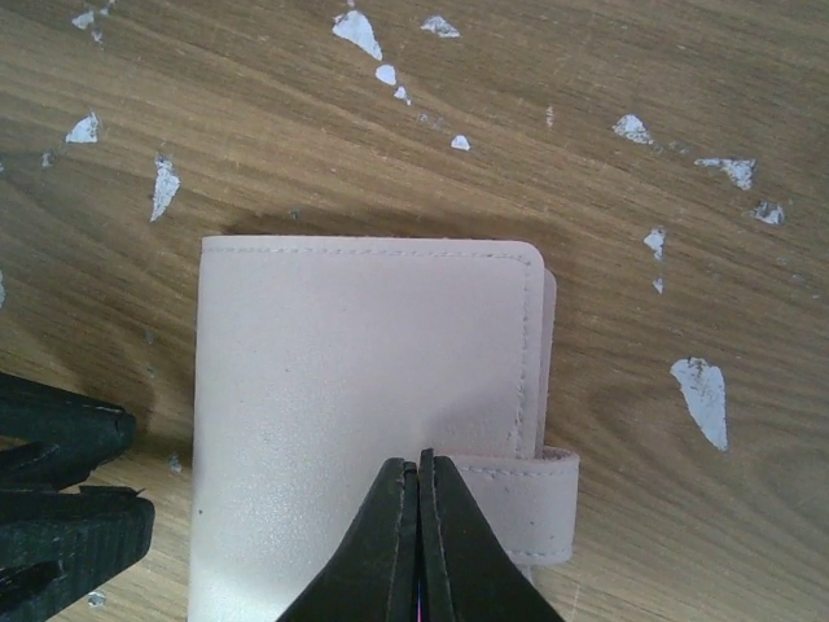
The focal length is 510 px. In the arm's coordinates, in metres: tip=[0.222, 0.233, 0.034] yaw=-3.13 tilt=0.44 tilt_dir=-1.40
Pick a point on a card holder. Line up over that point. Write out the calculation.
Card holder: at (352, 353)
Where the gripper would land: (426, 449)
Error right in the image: about -0.015 m
Error up in the image: about 0.024 m
Image right, in the arm's axes = (cos(yaw), sin(yaw)) = (cos(-3.13), sin(-3.13)) = (-1.000, -0.012)
Image up, in the arm's axes = (-sin(yaw), cos(yaw)) = (0.012, -1.000)
Move = error right * image right + error up * image up = -0.015 * (-1.000, -0.012) + 0.024 * (0.012, -1.000) = (0.015, -0.024) m
Goal = tip + move = (0.222, 0.233) + (0.015, -0.024) = (0.237, 0.209) m
Length of the move = sqrt(0.015^2 + (-0.024)^2) = 0.028 m
Lined up before moving (within 0.02 m)? 0.028 >= 0.02, so no
